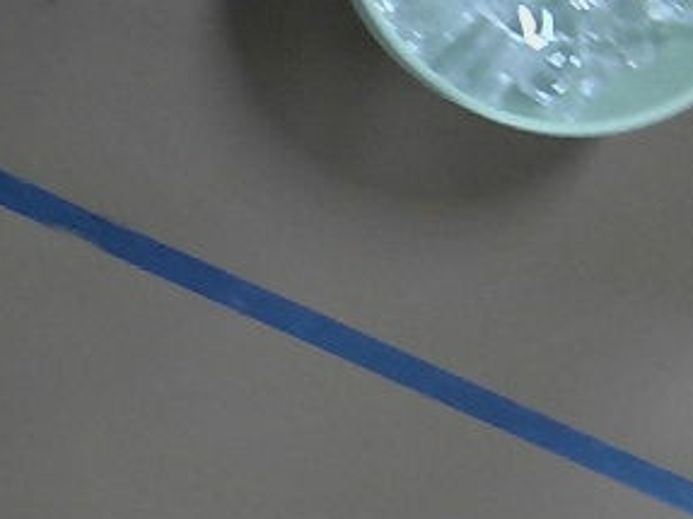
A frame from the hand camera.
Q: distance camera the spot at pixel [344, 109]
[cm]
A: 35 cm.
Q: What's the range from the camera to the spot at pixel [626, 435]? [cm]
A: 38 cm.
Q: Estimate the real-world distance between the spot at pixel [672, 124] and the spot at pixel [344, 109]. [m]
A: 0.11 m.
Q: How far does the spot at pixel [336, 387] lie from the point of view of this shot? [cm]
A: 35 cm.
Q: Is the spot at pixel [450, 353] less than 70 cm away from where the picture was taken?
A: Yes.
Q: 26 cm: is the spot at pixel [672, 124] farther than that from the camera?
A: Yes.
